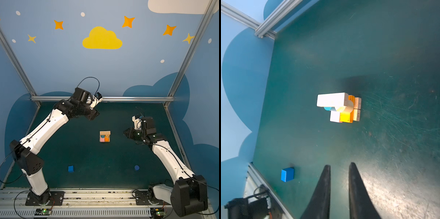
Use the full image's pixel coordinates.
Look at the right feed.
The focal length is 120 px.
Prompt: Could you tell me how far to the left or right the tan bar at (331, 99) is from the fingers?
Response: Something like 0.7 cm left.

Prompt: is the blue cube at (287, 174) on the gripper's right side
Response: No.

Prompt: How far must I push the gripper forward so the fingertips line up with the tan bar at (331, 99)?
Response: I'd say 16.4 cm.

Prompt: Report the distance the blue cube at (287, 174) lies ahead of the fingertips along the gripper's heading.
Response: Roughly 19.4 cm.

